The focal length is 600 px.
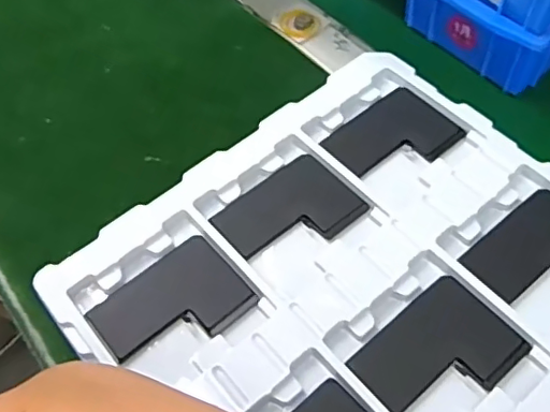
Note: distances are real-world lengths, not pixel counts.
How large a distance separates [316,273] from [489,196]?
13.0cm

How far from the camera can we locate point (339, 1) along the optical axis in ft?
1.972

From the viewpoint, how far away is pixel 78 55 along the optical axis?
52.9 cm

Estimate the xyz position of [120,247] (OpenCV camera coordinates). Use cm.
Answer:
(-10.3, 2.8, 40.2)

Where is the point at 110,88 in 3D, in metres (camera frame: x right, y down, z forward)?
(-0.137, -0.098, 0.501)

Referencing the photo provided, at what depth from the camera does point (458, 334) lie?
0.367 metres

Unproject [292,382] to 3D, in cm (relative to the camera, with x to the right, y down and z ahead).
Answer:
(1.0, 10.3, 35.2)

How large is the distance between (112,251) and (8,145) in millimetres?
158

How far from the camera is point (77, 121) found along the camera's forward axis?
19.47 inches

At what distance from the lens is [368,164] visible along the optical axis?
43.9 centimetres

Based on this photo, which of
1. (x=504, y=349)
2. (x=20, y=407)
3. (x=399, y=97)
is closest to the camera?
(x=20, y=407)

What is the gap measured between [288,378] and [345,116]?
20.8cm

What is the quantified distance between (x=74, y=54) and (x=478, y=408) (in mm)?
428

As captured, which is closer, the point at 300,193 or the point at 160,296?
the point at 160,296

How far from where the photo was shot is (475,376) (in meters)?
0.352

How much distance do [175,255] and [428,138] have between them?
8.02 inches

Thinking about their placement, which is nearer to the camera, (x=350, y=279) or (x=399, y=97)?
(x=350, y=279)

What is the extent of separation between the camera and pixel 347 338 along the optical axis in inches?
14.33

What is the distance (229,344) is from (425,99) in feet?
0.800

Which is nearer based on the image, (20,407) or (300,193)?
(20,407)

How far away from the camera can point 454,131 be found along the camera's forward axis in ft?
1.482

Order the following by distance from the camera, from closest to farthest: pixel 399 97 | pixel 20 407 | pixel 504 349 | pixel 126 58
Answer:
1. pixel 20 407
2. pixel 504 349
3. pixel 399 97
4. pixel 126 58

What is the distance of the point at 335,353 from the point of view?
1.177 feet
